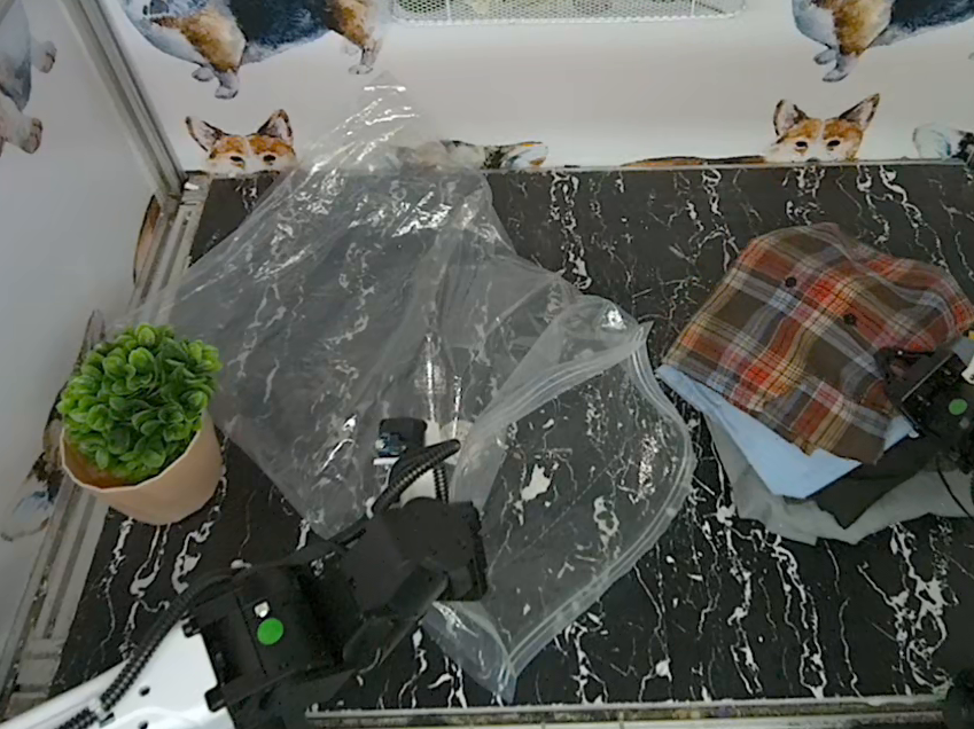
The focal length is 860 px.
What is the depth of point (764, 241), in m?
0.98
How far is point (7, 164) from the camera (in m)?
0.87
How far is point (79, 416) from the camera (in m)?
0.82
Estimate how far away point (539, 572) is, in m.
0.87
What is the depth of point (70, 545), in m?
0.92
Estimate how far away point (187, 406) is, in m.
0.85
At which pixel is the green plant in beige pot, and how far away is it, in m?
(140, 437), 0.825 m
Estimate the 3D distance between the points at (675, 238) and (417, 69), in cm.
41.6
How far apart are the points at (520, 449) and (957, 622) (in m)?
0.47
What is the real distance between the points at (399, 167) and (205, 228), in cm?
28.2
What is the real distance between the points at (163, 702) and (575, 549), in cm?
47.2
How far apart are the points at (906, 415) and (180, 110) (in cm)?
98.5
